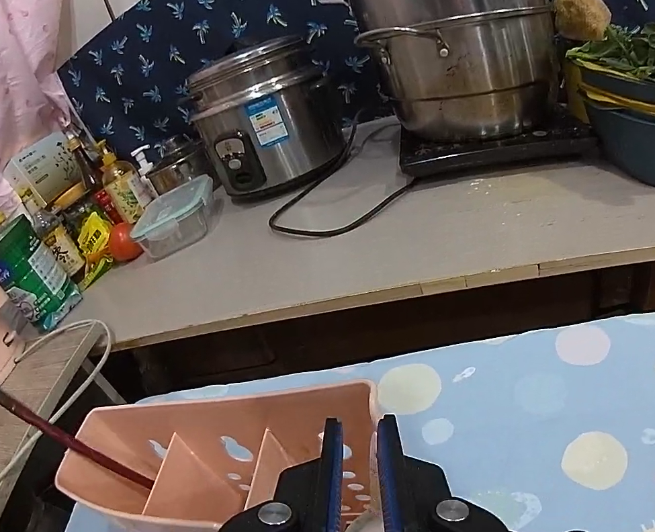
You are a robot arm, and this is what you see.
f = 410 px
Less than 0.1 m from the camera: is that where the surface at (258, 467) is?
no
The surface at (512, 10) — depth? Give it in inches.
15.9 in
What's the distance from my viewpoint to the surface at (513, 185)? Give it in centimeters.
48.8 cm
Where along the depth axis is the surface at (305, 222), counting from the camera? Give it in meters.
0.590 m
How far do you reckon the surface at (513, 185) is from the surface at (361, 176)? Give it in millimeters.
256 mm
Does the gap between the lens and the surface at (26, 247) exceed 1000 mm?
no
